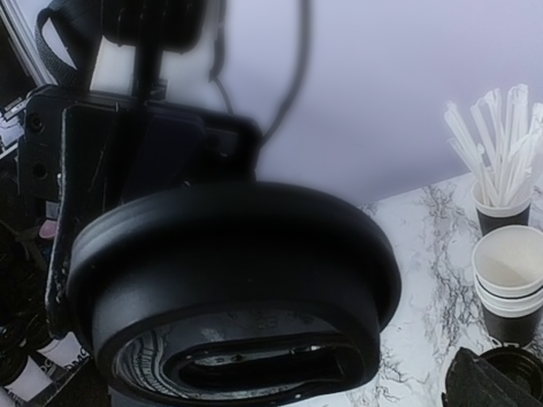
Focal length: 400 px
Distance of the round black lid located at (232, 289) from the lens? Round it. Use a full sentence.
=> As far as I can tell, the round black lid located at (232, 289) is 0.07m from the camera.
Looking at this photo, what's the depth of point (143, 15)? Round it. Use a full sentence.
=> Looking through the camera, point (143, 15) is about 0.12m away.
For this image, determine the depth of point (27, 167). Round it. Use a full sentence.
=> The depth of point (27, 167) is 0.14m.
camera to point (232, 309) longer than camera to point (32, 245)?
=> no
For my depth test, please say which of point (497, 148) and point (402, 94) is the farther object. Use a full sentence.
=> Ranking point (497, 148) and point (402, 94) by depth, the farther comes out as point (402, 94).
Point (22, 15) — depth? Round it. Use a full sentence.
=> Point (22, 15) has a depth from the camera of 0.64m.
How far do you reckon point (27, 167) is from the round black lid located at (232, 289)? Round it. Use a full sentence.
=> Point (27, 167) and the round black lid located at (232, 289) are 0.12m apart.
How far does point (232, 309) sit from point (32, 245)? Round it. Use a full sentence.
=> The segment joining point (32, 245) and point (232, 309) has a length of 2.37m.
